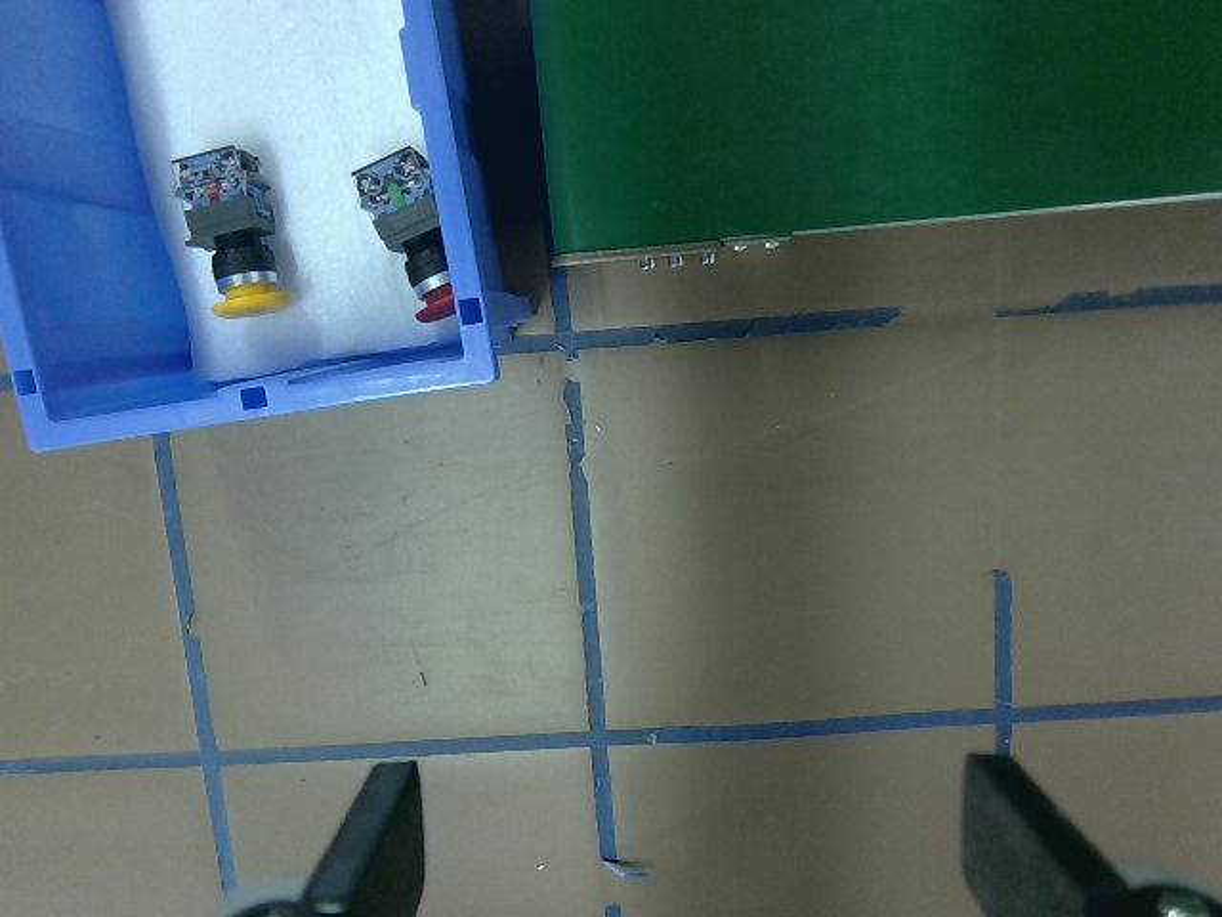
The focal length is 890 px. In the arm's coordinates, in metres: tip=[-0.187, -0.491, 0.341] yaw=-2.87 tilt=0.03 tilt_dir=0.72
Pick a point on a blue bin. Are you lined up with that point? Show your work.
Blue bin: at (251, 398)
Going straight down, the gripper lands at: (659, 485)
Gap right in the picture: about -0.171 m
Gap up in the picture: about 0.060 m
Picture right, in the arm's axes = (cos(yaw), sin(yaw)) = (cos(-2.87), sin(-2.87)) = (-0.963, -0.268)
Picture up, in the arm's axes = (-sin(yaw), cos(yaw)) = (0.268, -0.963)
Move = gap right * picture right + gap up * picture up = -0.171 * (-0.963, -0.268) + 0.060 * (0.268, -0.963) = (0.181, -0.012) m
New position = tip + move = (-0.187, -0.491) + (0.181, -0.012) = (-0.006, -0.503) m
Distance to move = sqrt(0.181^2 + (-0.012)^2) = 0.181 m
Lined up (within 0.02 m)? 0.181 >= 0.02, so no
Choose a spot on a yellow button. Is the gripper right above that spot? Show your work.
Yellow button: at (226, 230)
Going straight down, the gripper lands at: (659, 485)
Gap right in the picture: about -0.211 m
Gap up in the picture: about 0.139 m
Picture right, in the arm's axes = (cos(yaw), sin(yaw)) = (cos(-2.87), sin(-2.87)) = (-0.963, -0.268)
Picture up, in the arm's axes = (-sin(yaw), cos(yaw)) = (0.268, -0.963)
Move = gap right * picture right + gap up * picture up = -0.211 * (-0.963, -0.268) + 0.139 * (0.268, -0.963) = (0.240, -0.077) m
New position = tip + move = (-0.187, -0.491) + (0.240, -0.077) = (0.053, -0.568) m
Distance to move = sqrt(0.240^2 + (-0.077)^2) = 0.252 m
Lined up (within 0.02 m)? 0.252 >= 0.02, so no
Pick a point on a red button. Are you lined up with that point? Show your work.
Red button: at (411, 230)
Going straight down, the gripper lands at: (659, 485)
Gap right in the picture: about -0.119 m
Gap up in the picture: about 0.136 m
Picture right, in the arm's axes = (cos(yaw), sin(yaw)) = (cos(-2.87), sin(-2.87)) = (-0.963, -0.268)
Picture up, in the arm's axes = (-sin(yaw), cos(yaw)) = (0.268, -0.963)
Move = gap right * picture right + gap up * picture up = -0.119 * (-0.963, -0.268) + 0.136 * (0.268, -0.963) = (0.151, -0.099) m
New position = tip + move = (-0.187, -0.491) + (0.151, -0.099) = (-0.036, -0.590) m
Distance to move = sqrt(0.151^2 + (-0.099)^2) = 0.181 m
Lined up (within 0.02 m)? 0.181 >= 0.02, so no
